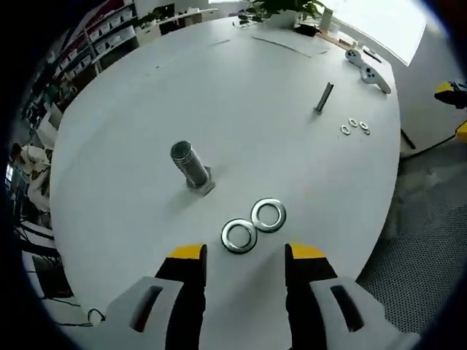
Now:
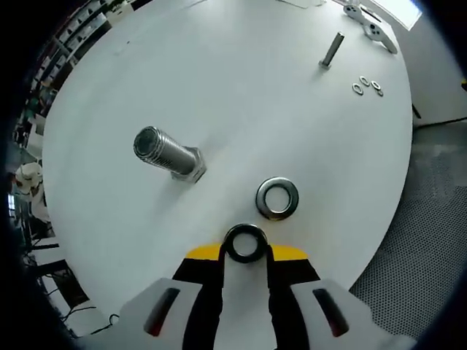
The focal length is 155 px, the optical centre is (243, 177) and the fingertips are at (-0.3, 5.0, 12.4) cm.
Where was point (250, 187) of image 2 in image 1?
[249, 203]
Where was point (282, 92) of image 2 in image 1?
[280, 132]
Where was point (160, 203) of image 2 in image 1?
[169, 209]
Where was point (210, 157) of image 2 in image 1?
[218, 177]
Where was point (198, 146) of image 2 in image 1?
[210, 166]
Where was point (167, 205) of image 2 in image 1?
[176, 212]
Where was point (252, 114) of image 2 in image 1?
[255, 147]
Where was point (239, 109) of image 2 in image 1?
[245, 142]
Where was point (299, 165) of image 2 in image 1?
[292, 190]
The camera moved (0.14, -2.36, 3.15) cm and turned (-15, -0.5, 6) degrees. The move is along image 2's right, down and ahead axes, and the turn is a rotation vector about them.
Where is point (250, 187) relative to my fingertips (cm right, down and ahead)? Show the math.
Match in image 1: (249, 203)
Lens distortion: small
Corrected for the turn = (249, 203) rotated by (15, 0.5, -6) degrees = (251, 161)
Parallax in y = 161 − 187 = -26 px
Pixels from centre = 161 − 177 = -16 px
Depth = (focal length × move down − pixels from centre × move ahead) ÷ parallax = (155 × (-2.36) − (-16) × 3.15) ÷ (-26) = (-365.8 − (-50.4)) ÷ (-26) = -315.4 ÷ (-26) = 12.1 cm
Right of the camera = (x − centre x) × depth ÷ focal length = (250 − 243) × 12.1 ÷ 155 = 0.5 cm
Down from the camera = (y − centre y) × depth ÷ focal length = (187 − 177) × 12.1 ÷ 155 = 0.8 cm
From the fingertips = (right, down, depth) − fingertips = (0.5, 0.8, 12.1) − (-0.3, 5.0, 12.4) = (0.8, -4.2, -0.3) cm
Between the fingers? no
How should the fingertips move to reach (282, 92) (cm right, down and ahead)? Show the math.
Match in image 1: (280, 132)
Lens distortion: too large to triangulate
Depth ≈ 14.0 cm
Right of the camera ≈ 4.1 cm
Down from the camera ≈ -8.8 cm
From the fingertips = (right, down, depth) − fingertips = (4.1, -8.8, 14.0) − (-0.3, 5.0, 12.4) = (4.4, -13.8, 1.6) cm
Between the fingers? no
